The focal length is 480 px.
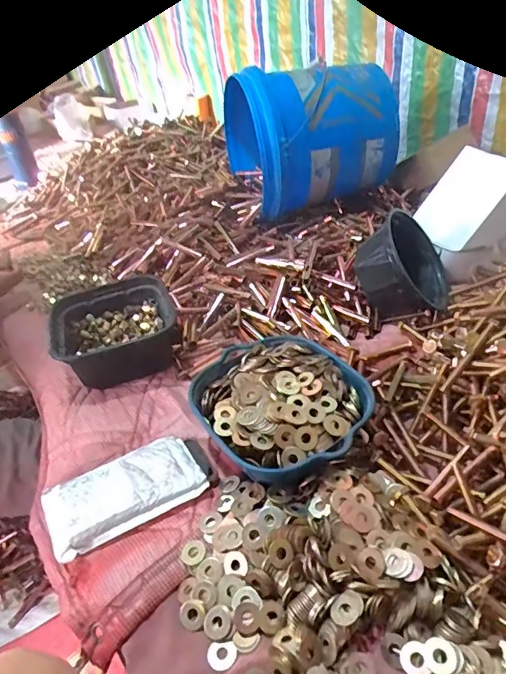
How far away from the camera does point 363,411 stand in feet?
1.742

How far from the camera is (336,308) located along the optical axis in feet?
2.483

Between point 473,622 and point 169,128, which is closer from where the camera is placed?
point 473,622

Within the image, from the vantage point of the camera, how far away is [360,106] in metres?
0.839

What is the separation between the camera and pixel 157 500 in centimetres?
50.4

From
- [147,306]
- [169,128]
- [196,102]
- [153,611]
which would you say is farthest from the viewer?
[196,102]

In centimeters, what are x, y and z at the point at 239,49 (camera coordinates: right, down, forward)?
(-4.2, -91.2, 151.6)

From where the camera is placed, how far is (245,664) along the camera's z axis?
1.316 feet

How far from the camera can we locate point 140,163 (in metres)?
1.250

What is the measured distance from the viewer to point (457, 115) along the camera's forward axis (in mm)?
1005

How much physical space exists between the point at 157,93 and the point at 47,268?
1.469 metres

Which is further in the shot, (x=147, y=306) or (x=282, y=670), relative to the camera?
(x=147, y=306)

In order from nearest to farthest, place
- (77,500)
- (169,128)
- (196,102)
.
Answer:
(77,500)
(169,128)
(196,102)

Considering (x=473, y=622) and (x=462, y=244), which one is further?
(x=462, y=244)

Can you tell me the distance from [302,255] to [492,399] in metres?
0.384

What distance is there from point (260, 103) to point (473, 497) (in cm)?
67.3

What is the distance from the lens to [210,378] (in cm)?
59.0

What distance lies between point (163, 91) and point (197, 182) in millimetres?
1360

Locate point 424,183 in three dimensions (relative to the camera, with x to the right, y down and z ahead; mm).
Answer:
(359, -322, 1003)

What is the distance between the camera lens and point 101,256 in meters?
0.968

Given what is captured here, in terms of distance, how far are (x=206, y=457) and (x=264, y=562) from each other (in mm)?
153

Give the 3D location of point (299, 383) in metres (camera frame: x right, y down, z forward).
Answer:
(0.054, 0.054, 0.553)

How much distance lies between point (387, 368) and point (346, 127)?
44.3 cm
